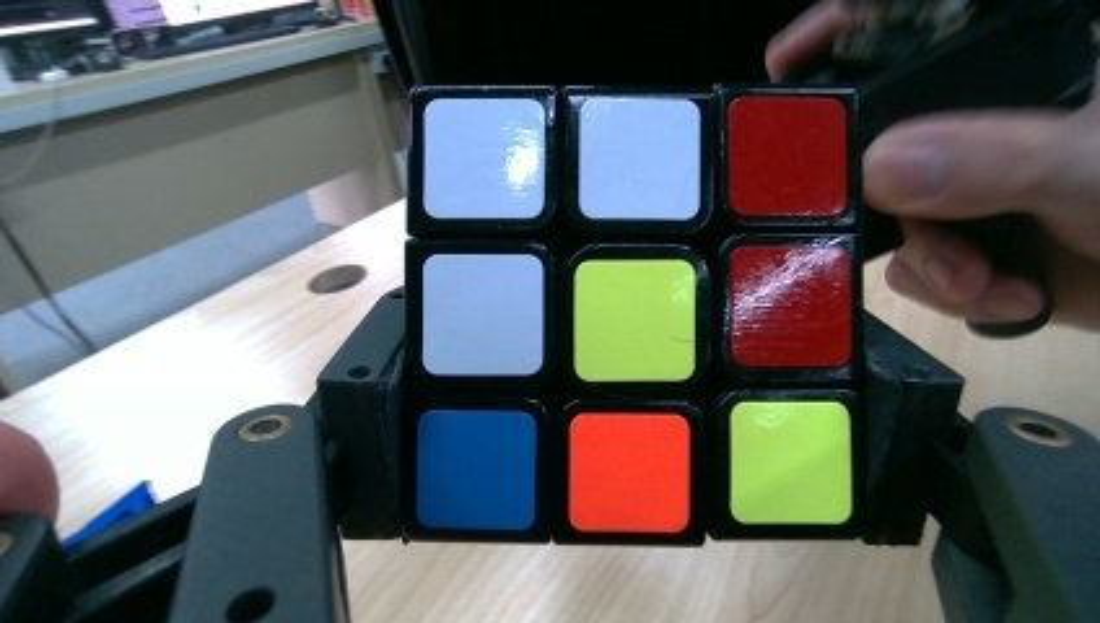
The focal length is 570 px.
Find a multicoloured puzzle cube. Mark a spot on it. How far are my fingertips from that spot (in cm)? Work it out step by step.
Where the fingertips would meet: at (599, 321), depth ≈ 11.2 cm
Multicoloured puzzle cube: at (631, 408), depth ≈ 7.7 cm
Ahead = object depth - fingertip depth = 7.7 - 11.2 = -3.5 cm
Right of the fingertips ≈ 0.1 cm
Down from the fingertips ≈ 1.1 cm
Straight-line distance = √(ahead² + right² + down²) = √((-3.5)² + 0.1² + 1.1²) = 3.7 cm
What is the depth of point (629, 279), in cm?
7.7
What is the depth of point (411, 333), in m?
0.08
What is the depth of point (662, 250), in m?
0.08
